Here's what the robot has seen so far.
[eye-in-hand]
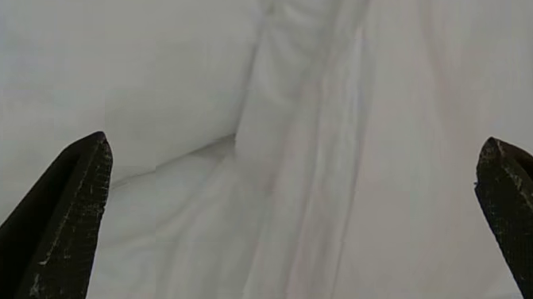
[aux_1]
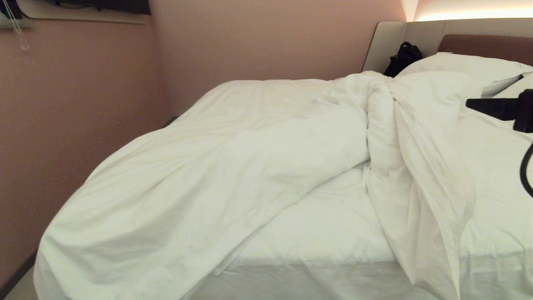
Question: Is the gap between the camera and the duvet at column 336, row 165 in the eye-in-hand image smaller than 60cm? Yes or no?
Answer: yes

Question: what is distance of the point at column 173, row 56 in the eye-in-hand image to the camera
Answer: 45cm

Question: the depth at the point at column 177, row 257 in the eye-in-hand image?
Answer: 44cm

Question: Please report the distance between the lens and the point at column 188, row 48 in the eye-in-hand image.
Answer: 45cm

